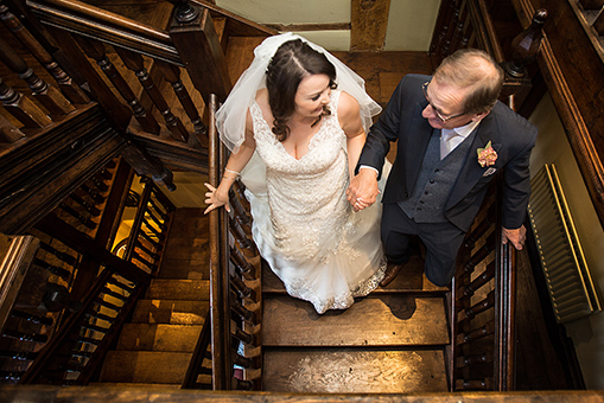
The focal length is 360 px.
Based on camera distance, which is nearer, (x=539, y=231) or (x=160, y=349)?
(x=539, y=231)

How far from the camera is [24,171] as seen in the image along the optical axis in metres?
2.26

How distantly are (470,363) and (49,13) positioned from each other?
3.18m

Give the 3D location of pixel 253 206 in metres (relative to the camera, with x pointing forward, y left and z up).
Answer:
(2.65, 0.34, -0.03)

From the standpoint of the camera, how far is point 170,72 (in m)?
2.12

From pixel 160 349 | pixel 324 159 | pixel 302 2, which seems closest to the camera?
pixel 324 159

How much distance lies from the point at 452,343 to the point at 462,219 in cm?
109

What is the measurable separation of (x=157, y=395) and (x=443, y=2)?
12.1ft

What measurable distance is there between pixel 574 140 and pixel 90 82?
298 cm

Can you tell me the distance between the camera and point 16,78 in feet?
11.7

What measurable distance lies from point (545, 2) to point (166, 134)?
9.19 feet

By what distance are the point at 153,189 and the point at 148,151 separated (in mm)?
2857

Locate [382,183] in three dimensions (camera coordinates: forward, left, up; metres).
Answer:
(2.50, -0.59, 0.14)

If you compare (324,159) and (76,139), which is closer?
(324,159)

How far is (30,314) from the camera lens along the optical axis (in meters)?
3.42

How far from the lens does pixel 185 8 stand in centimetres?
172

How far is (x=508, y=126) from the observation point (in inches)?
58.8

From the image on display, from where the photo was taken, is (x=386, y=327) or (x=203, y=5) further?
(x=203, y=5)

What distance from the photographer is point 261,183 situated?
8.07 ft

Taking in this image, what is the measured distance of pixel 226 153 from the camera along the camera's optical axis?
2116 millimetres

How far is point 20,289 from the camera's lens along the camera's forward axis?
1621mm

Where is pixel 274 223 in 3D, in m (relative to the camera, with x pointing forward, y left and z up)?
(2.33, 0.16, -0.13)

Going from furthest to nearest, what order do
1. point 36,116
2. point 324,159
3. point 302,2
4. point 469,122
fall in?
point 302,2 → point 36,116 → point 324,159 → point 469,122
